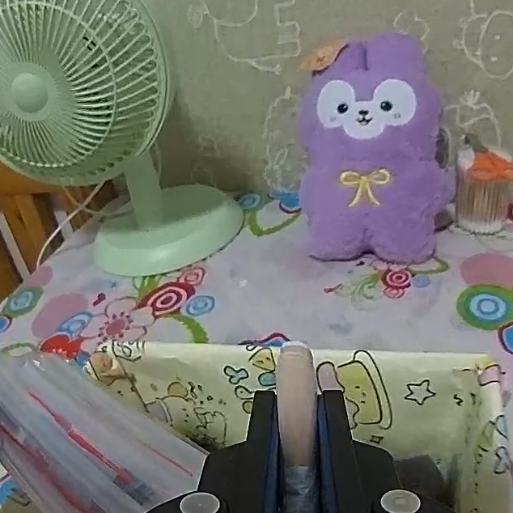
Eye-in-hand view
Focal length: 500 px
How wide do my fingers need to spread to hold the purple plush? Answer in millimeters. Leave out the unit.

119

